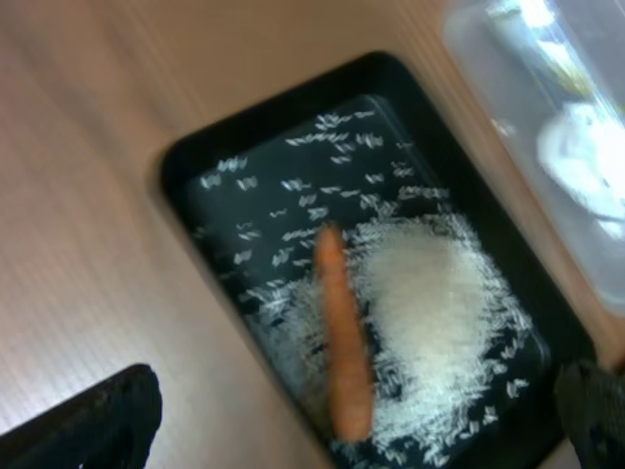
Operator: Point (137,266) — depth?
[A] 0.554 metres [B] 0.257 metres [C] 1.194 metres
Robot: [B]
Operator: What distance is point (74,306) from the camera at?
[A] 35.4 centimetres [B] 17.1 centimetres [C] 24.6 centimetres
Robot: [C]
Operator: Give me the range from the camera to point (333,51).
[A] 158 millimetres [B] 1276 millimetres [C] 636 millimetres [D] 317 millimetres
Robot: [D]
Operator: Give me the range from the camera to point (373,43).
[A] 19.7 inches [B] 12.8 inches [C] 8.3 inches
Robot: [B]
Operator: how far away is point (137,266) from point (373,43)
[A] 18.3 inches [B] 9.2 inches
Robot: [B]
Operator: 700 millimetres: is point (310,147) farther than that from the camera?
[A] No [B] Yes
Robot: [A]
